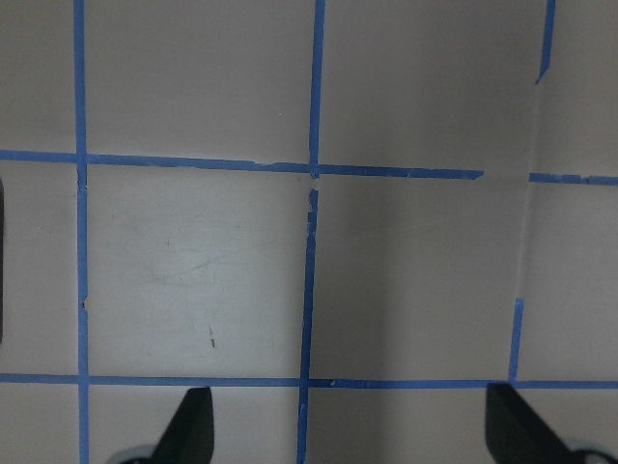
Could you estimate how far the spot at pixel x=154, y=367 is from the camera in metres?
approximately 0.492 m
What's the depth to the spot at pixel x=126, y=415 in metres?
approximately 0.496 m
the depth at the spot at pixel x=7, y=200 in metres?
approximately 0.461 m
